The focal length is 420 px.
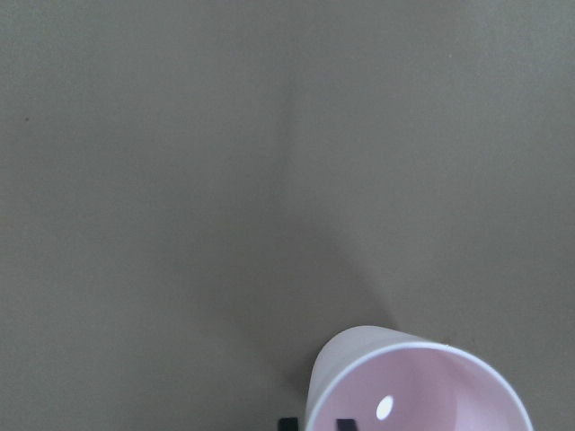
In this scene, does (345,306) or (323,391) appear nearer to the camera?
(323,391)

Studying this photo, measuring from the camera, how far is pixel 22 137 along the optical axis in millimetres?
219

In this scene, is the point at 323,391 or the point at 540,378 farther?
the point at 540,378

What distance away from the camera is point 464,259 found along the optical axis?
8.69 inches

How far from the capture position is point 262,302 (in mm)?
217

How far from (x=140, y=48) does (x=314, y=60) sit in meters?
0.094

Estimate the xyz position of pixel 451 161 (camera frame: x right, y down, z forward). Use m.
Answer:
(0.088, -0.030, 0.224)

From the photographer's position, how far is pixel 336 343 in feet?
0.679

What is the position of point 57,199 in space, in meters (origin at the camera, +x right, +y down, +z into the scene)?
(-0.120, -0.010, 0.218)

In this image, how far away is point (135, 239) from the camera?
21.7 centimetres

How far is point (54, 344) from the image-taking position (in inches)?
8.39

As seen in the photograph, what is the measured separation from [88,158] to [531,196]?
0.236 m

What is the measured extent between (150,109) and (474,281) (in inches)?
7.65

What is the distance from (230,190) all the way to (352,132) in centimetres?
7.2

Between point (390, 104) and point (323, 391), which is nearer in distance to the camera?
point (323, 391)

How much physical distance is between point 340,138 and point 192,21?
0.102 m

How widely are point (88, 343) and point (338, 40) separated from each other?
206 millimetres

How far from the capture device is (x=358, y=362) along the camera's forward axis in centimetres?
18.3

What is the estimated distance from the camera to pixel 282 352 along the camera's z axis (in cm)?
21.6

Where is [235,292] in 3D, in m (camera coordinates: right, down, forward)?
(-0.027, 0.039, 0.217)

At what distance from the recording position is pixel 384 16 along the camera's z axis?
0.748ft
